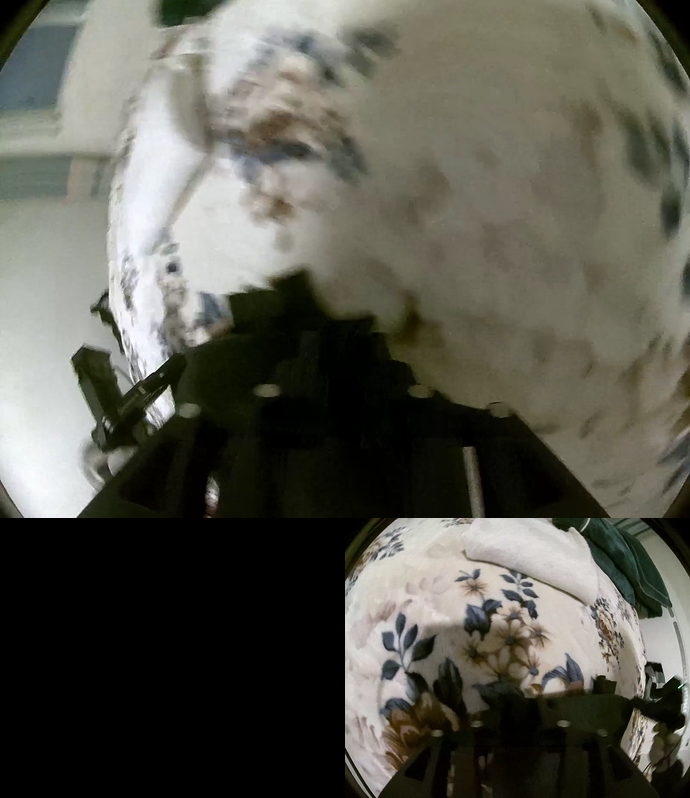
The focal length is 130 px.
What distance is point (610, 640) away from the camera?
0.282 metres

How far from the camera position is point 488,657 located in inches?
5.41

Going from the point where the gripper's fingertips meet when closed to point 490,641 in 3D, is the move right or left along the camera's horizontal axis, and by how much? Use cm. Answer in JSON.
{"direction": "left", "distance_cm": 2.9}

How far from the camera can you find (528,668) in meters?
0.157

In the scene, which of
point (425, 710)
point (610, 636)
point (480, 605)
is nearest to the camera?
point (425, 710)

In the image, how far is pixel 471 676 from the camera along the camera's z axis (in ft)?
0.414

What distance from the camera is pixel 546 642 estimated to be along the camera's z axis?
177 mm

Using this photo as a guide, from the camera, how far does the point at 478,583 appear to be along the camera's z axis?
146 millimetres

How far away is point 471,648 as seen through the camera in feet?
0.429

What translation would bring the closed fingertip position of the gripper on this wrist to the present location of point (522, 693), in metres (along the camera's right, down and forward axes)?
(0.006, 0.001, 0.018)

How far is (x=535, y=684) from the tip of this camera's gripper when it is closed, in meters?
0.036

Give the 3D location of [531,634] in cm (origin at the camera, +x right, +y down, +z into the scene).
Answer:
(1.8, -3.6, 16.8)

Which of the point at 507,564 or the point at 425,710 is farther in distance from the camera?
the point at 507,564

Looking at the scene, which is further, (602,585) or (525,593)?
(602,585)

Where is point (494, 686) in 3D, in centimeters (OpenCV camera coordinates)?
(-2.4, 2.5, 13.5)

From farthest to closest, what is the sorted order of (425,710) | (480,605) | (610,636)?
(610,636), (480,605), (425,710)

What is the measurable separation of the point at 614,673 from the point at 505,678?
286mm

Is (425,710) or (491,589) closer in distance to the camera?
(425,710)

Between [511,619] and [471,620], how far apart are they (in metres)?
0.050

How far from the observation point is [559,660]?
0.184 m

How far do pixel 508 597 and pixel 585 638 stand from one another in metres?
0.162

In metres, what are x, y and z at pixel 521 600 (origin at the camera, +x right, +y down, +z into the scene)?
(0.006, -0.087, 0.172)

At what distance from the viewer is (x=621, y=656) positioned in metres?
0.302

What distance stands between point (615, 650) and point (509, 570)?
0.327 metres

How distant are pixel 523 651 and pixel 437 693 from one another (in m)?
0.108

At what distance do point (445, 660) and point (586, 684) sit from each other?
0.215 meters

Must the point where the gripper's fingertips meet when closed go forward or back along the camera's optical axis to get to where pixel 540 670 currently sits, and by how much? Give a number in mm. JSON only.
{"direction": "forward", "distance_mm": 34}
